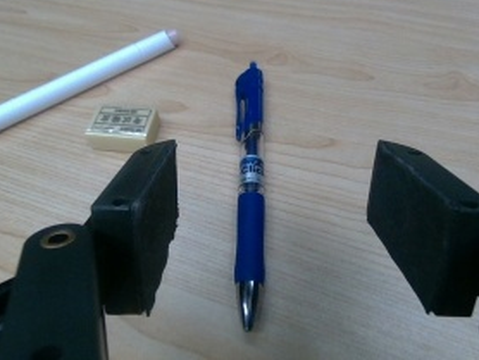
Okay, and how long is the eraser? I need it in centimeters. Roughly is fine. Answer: Around 3 centimetres long.
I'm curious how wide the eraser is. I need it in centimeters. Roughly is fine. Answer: Probably around 2 centimetres.
